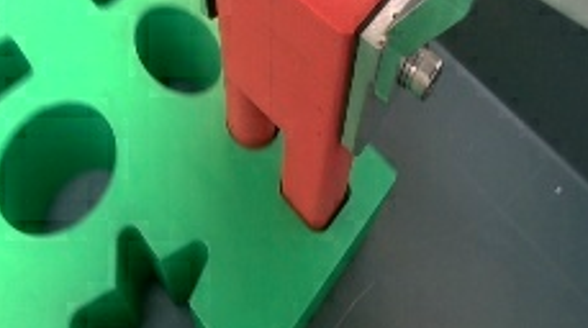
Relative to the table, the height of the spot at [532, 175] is 0.0 centimetres.
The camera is 20.8 centimetres above the table.
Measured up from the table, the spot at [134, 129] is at 4.9 centimetres.
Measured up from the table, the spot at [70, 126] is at 3.5 centimetres.
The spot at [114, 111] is 4.9 centimetres above the table.
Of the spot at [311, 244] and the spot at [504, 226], the spot at [311, 244] is higher.
